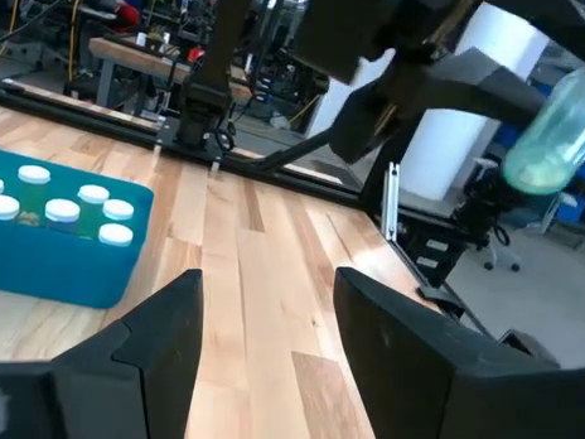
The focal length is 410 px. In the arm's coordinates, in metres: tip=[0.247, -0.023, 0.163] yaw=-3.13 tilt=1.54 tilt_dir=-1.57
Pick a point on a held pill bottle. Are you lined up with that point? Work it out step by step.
Held pill bottle: pixel (559, 128)
Spot straight below the gripper: below the picture
Offset right in the picture ≈ 0.126 m
Offset up in the picture ≈ 0.098 m
Picture right, in the arm's axes = (cos(yaw), sin(yaw)) = (cos(-3.13), sin(-3.13)) = (-1.000, -0.012)
Picture up, in the arm's axes = (-sin(yaw), cos(yaw)) = (0.012, -1.000)
Move = offset right * picture right + offset up * picture up = 0.126 * (-1.000, -0.012) + 0.098 * (0.012, -1.000) = (-0.125, -0.100) m
Target = tip + move = (0.247, -0.023) + (-0.125, -0.100) = (0.122, -0.123) m
Distance to move = sqrt((-0.125)^2 + (-0.100)^2) = 0.160 m
Lined up (within 0.02 m)? 0.160 >= 0.02, so no
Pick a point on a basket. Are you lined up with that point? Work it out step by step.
Basket: pixel (19, 242)
Spot straight below the gripper: below the picture
Offset right in the picture ≈ -0.141 m
Offset up in the picture ≈ 0.176 m
Picture right, in the arm's axes = (cos(yaw), sin(yaw)) = (cos(-3.13), sin(-3.13)) = (-1.000, -0.012)
Picture up, in the arm's axes = (-sin(yaw), cos(yaw)) = (0.012, -1.000)
Move = offset right * picture right + offset up * picture up = -0.141 * (-1.000, -0.012) + 0.176 * (0.012, -1.000) = (0.143, -0.174) m
Target = tip + move = (0.247, -0.023) + (0.143, -0.174) = (0.390, -0.197) m
Distance to move = sqrt(0.143^2 + (-0.174)^2) = 0.225 m
Lined up (within 0.02 m)? 0.225 >= 0.02, so no
